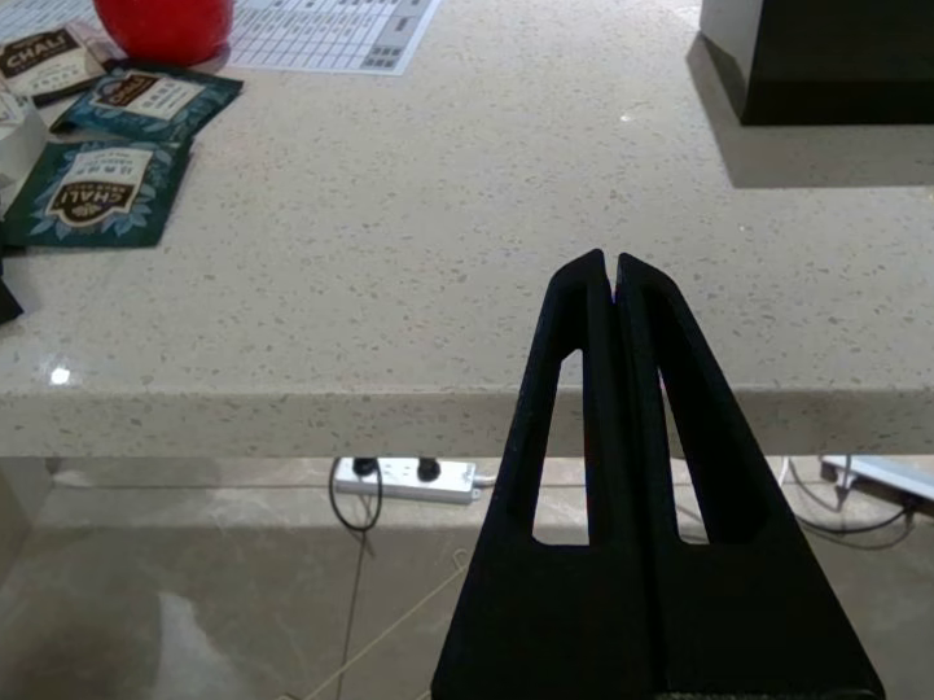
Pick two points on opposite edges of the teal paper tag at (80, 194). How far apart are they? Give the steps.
True size ≈ 7.5 cm
Edge pixels: (18, 194), (175, 194)
Apparent size = 175 − 18 = 157 px
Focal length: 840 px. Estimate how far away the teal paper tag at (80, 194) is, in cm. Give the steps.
Depth = focal length × true size / apparent size = 840 × 7.5 / 157 = 40.1 cm
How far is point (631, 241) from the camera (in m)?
0.386
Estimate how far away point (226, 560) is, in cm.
124.0
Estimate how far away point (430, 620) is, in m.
1.169
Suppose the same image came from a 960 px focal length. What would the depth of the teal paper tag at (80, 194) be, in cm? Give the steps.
Depth = focal length × true size / apparent size = 960 × 7.5 / 157 = 45.9 cm
